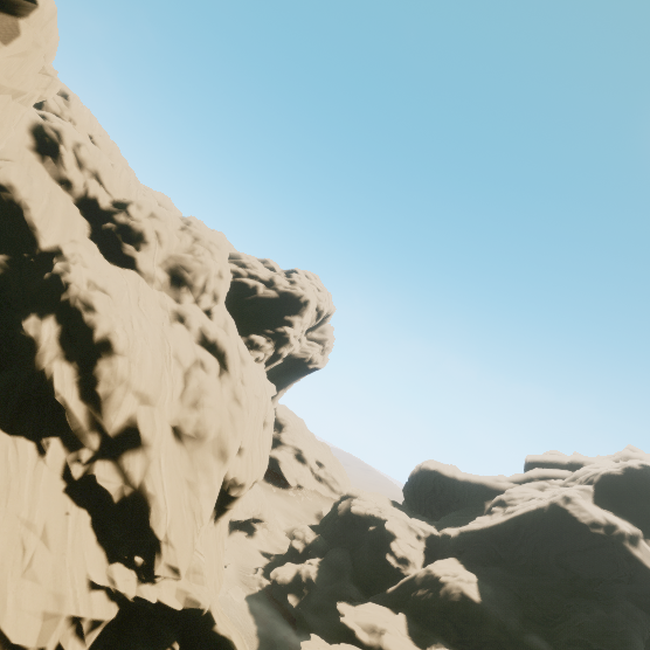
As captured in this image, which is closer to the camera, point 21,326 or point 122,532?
point 122,532

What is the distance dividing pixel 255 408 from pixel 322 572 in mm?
40234

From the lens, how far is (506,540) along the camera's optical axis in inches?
2191

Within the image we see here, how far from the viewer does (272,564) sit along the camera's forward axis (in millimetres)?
66088

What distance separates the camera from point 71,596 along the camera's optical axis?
1655 cm

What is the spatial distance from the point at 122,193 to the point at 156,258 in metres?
9.07

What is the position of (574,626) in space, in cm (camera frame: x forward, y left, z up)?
(4390, -2966, -3585)

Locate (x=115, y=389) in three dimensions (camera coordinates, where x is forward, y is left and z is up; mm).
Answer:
(22231, 12514, -3873)

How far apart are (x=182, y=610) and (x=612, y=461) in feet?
272

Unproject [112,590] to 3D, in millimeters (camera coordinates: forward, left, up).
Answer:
(17693, 10159, -12716)

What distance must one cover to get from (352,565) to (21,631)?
55728 millimetres

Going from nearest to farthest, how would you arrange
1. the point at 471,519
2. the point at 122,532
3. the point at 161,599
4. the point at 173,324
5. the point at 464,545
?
the point at 161,599, the point at 122,532, the point at 173,324, the point at 464,545, the point at 471,519

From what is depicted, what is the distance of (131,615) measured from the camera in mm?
18290

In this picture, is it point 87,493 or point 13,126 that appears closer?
point 13,126

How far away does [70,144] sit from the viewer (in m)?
31.8

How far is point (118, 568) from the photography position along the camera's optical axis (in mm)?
18499

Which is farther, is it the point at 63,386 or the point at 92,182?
the point at 92,182

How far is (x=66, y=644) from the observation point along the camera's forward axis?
51.5ft

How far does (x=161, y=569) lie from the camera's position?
19.3m

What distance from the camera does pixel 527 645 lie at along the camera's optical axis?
42.6m

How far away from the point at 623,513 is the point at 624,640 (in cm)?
1829

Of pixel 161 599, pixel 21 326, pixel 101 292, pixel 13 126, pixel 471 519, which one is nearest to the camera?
pixel 13 126

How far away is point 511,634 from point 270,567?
1458 inches
